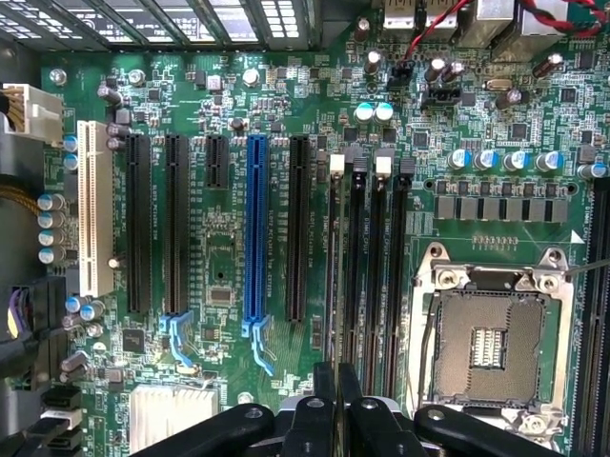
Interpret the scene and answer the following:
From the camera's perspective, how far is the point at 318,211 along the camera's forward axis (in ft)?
0.615

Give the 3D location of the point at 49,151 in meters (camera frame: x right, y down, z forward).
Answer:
(-0.134, -0.043, 0.195)

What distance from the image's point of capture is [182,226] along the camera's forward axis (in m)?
0.189

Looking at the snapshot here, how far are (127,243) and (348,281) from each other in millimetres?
111

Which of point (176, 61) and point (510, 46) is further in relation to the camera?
point (176, 61)

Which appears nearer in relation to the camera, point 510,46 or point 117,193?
point 510,46

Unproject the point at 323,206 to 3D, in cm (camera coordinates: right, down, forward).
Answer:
(1.0, -1.3, 18.7)

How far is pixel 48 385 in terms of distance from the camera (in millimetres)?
203

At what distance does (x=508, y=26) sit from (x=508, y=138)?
0.161 ft

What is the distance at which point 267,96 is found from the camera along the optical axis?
0.186m

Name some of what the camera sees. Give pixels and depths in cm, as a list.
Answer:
- ram (335,277): 18.8 cm

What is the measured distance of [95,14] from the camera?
15.6 centimetres

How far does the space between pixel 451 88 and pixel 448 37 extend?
2.4 centimetres

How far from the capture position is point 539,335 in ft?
0.598

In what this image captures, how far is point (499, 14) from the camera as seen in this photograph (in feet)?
0.485

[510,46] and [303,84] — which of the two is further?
[303,84]

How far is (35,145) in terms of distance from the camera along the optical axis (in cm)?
19.4

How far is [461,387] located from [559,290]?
0.067m
